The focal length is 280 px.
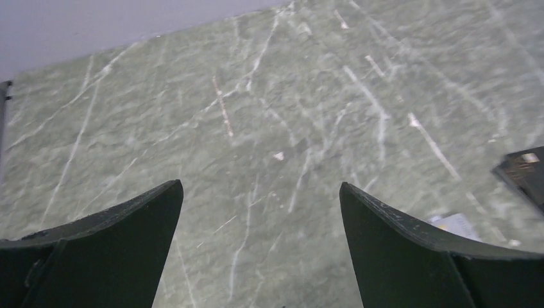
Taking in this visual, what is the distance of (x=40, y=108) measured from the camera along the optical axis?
37.8 centimetres

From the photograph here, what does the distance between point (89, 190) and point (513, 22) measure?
2.125 feet

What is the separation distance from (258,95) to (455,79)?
27.3cm

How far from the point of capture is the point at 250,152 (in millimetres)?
337

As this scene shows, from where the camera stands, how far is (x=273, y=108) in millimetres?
365

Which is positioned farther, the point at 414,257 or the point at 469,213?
the point at 469,213

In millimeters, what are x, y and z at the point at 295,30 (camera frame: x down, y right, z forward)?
(-196, 38, 433)

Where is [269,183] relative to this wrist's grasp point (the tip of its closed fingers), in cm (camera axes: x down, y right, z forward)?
(1.5, 0.4, 16.8)

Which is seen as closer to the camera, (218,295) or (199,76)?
(218,295)

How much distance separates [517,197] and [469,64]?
0.650 feet

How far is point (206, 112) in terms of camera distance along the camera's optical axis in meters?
0.366

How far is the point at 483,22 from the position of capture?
1.412 ft

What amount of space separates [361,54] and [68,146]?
419 millimetres

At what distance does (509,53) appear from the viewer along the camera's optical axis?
0.398m

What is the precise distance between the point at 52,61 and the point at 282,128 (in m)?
0.368

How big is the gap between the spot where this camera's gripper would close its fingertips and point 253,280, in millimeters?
162

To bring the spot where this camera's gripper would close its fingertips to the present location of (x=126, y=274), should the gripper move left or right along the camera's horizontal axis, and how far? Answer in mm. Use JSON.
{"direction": "left", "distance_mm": 44}

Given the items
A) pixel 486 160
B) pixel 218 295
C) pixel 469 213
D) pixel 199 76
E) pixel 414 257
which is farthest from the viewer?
pixel 199 76

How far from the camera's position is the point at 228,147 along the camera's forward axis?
341mm

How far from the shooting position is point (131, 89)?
1.274ft

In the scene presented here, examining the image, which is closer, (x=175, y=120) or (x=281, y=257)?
(x=281, y=257)

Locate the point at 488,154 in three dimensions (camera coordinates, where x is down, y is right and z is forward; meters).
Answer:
(-0.002, 0.258, 0.325)

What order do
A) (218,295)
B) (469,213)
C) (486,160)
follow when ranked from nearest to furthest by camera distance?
1. (218,295)
2. (469,213)
3. (486,160)

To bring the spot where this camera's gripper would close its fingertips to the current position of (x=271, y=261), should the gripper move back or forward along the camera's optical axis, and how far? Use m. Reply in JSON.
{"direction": "forward", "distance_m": 0.130}

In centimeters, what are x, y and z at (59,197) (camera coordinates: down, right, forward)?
(4.9, -24.5, 31.7)

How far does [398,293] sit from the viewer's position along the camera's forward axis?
8.2cm

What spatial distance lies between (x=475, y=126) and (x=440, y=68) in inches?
3.90
